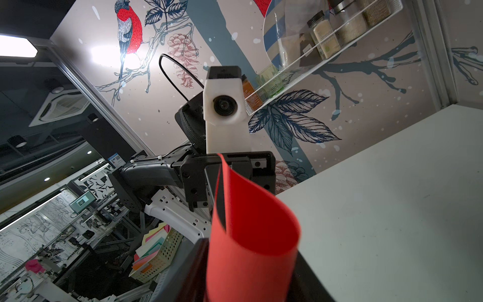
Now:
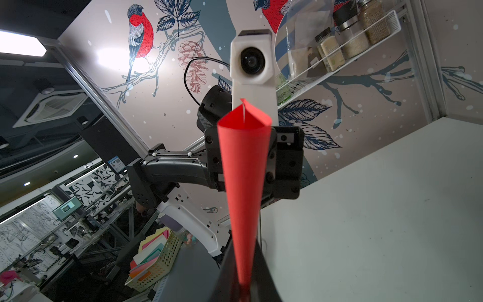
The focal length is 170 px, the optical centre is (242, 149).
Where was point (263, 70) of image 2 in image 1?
moved
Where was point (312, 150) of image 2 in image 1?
[310, 143]
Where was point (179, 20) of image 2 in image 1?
[167, 12]
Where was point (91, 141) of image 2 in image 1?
[91, 140]
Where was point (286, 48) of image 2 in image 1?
[276, 36]
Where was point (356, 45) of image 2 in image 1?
[352, 29]
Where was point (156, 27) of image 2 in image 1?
[144, 21]
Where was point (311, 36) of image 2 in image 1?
[303, 21]
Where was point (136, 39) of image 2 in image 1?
[125, 35]
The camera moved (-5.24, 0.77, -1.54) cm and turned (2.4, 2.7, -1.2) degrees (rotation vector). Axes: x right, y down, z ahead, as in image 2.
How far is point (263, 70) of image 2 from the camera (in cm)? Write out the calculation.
Same point in image 1: it moved, so can't triangulate
Depth by eye ≈ 14.9 cm
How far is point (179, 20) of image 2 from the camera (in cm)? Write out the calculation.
Same point in image 1: (167, 12)
Lens distortion: small, but non-square pixels can throw off triangulation
Depth by eye ≈ 58.5 cm
